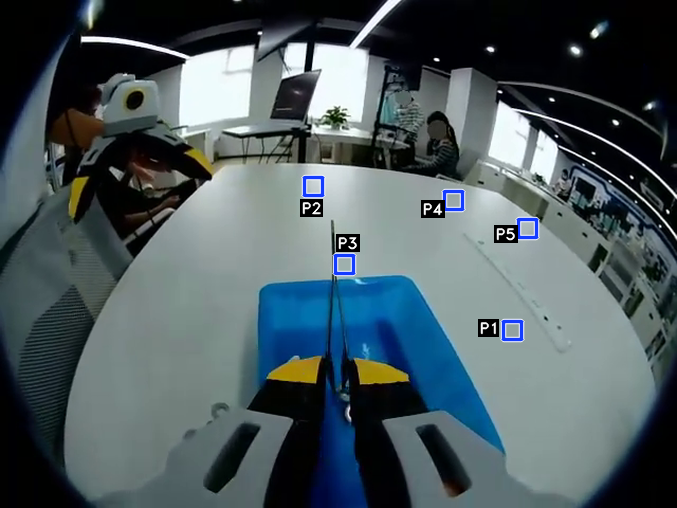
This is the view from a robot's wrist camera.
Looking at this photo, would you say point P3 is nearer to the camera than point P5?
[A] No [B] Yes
[B] Yes
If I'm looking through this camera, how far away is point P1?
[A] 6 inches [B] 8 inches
[B] 8 inches
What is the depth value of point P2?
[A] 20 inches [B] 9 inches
[A] 20 inches
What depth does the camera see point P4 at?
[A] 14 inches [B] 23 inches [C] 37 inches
[B] 23 inches
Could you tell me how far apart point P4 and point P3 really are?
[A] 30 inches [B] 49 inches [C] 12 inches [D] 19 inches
[D] 19 inches
